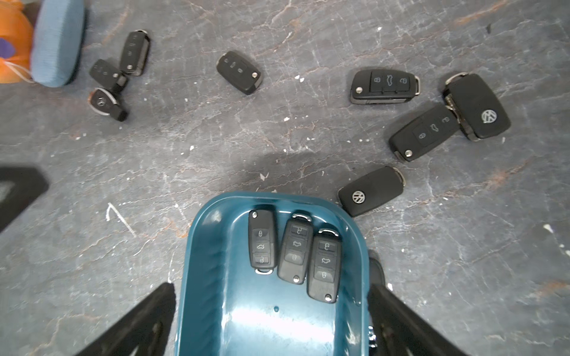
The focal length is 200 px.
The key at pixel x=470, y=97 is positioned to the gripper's right.
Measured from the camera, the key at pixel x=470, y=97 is 201 mm away.
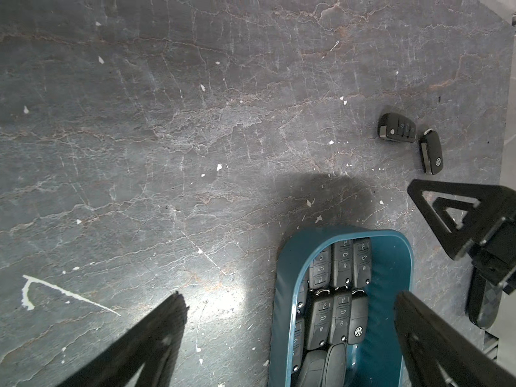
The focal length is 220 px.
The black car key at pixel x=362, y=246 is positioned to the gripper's right.
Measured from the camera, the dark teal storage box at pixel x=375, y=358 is 295 mm away.
